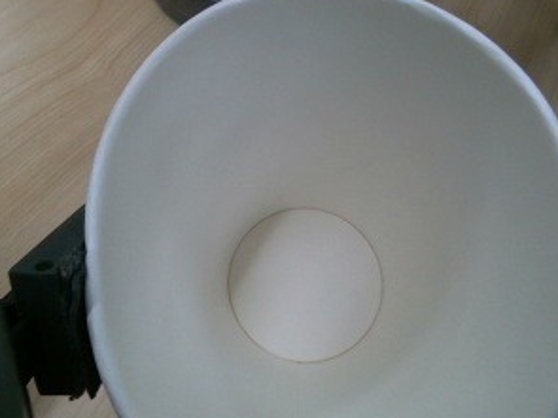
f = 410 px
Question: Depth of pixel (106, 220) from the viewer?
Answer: Pixel (106, 220) is at a depth of 7.4 centimeters.

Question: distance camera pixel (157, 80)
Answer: The z-distance from the camera to pixel (157, 80) is 7.8 centimeters.

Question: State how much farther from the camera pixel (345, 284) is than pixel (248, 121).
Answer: The difference in camera distance, pixel (345, 284) minus pixel (248, 121), is 5.1 centimeters.

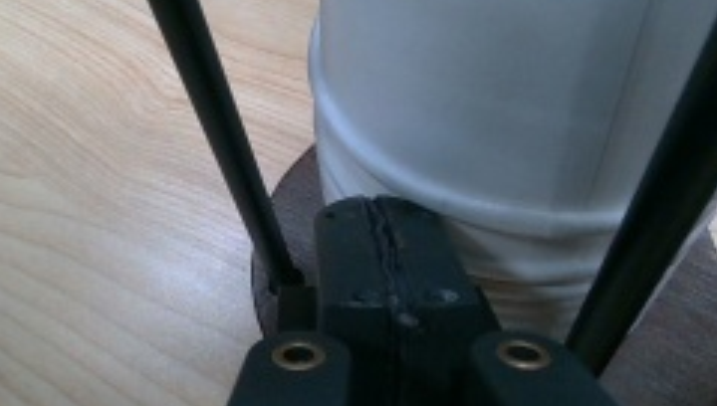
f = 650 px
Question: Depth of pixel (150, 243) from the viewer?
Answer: Pixel (150, 243) is at a depth of 17.7 centimeters.

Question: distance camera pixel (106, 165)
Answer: The z-distance from the camera to pixel (106, 165) is 19.5 centimeters.

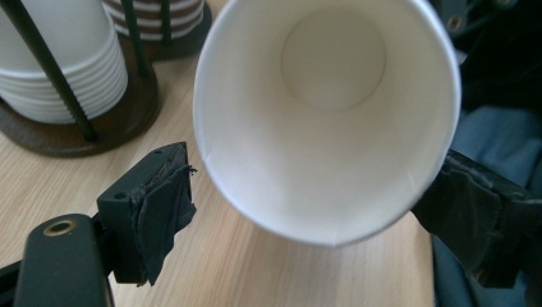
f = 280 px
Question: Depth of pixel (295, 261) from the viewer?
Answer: Pixel (295, 261) is at a depth of 18.8 centimeters.

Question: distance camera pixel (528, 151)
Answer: The z-distance from the camera to pixel (528, 151) is 25.1 centimeters.

